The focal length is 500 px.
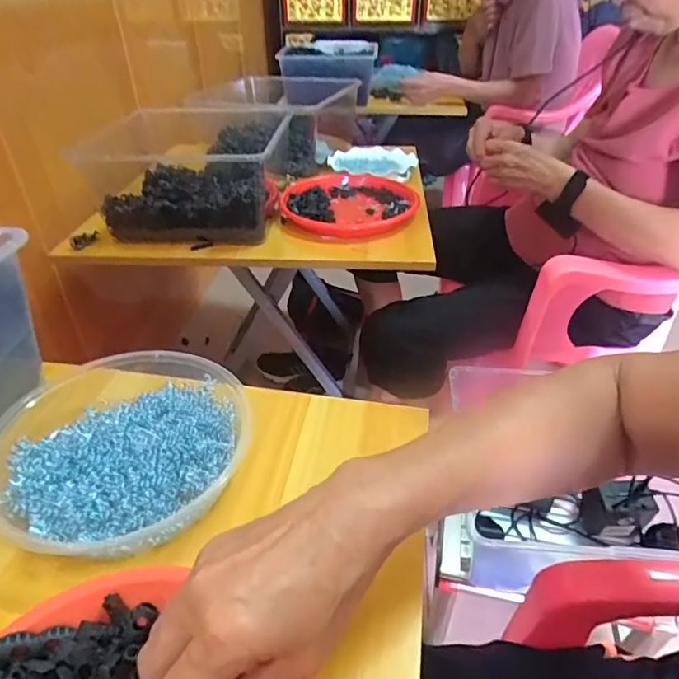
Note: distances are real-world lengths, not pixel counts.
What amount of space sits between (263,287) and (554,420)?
726 millimetres

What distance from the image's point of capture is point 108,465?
1.203ft

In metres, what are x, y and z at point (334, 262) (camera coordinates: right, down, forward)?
(-0.007, -0.117, 0.761)

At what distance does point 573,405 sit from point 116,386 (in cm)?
39.8

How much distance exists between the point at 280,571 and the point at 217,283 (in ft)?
3.676

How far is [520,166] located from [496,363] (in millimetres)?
317

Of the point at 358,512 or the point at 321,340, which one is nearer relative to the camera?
the point at 358,512

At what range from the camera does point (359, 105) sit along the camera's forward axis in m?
1.569

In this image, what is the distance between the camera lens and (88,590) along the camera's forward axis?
29.1cm

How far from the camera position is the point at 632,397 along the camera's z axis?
0.325 meters

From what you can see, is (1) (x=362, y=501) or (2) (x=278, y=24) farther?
(2) (x=278, y=24)

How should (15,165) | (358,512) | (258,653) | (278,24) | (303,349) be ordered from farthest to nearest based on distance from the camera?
1. (278,24)
2. (303,349)
3. (15,165)
4. (358,512)
5. (258,653)

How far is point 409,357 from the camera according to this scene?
32.03 inches

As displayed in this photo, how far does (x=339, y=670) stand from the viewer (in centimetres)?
29.2

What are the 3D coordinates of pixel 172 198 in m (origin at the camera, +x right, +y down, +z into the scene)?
(-0.305, -0.259, 0.919)

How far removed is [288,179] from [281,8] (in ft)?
5.320

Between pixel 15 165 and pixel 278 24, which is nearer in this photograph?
pixel 15 165

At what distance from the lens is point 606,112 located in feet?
2.738

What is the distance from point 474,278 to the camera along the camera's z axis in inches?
40.56

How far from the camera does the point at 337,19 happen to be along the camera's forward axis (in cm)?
226.2

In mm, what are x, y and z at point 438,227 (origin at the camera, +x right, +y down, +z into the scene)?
(213, -241, 1076)

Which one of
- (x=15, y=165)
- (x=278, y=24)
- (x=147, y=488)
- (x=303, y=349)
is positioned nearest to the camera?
(x=147, y=488)

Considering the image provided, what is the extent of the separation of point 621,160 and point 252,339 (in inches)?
35.96
